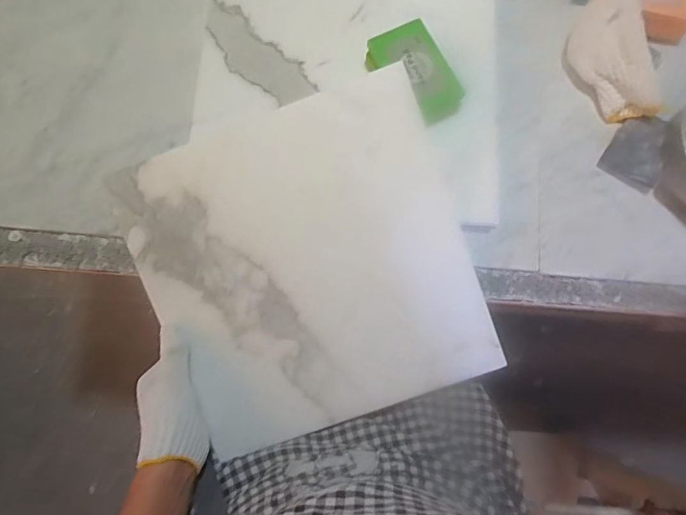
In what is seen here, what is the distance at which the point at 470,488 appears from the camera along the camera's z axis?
434 mm

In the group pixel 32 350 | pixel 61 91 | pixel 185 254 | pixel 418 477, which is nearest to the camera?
pixel 418 477

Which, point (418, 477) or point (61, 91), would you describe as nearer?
point (418, 477)

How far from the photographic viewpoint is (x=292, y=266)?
46.5 cm

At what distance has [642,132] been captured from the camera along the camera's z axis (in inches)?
18.93

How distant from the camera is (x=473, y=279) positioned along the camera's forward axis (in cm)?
45.8

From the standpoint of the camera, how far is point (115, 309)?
129.8cm

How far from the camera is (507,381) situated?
1260mm

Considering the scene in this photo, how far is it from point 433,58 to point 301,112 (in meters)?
0.137

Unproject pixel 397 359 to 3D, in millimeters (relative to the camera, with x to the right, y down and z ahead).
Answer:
(53, 99, 468)

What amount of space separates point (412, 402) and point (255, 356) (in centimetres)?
16.6

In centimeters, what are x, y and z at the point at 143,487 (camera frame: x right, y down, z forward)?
(-16.5, 19.0, 40.2)

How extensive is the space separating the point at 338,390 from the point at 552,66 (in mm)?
401

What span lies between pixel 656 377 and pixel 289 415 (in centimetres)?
95.0

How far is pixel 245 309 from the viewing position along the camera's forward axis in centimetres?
46.8

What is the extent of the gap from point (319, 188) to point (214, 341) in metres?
0.179

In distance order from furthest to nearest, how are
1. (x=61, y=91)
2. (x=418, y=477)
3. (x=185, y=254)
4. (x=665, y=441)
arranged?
(x=665, y=441)
(x=61, y=91)
(x=185, y=254)
(x=418, y=477)

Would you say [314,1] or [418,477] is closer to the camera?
[418,477]

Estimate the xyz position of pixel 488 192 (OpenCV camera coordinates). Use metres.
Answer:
(0.141, -0.063, 0.469)

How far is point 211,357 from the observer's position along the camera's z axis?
1.537 ft

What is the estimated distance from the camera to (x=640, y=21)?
45.7 centimetres

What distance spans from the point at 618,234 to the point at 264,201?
35.0 centimetres

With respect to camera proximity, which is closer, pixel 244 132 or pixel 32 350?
pixel 244 132
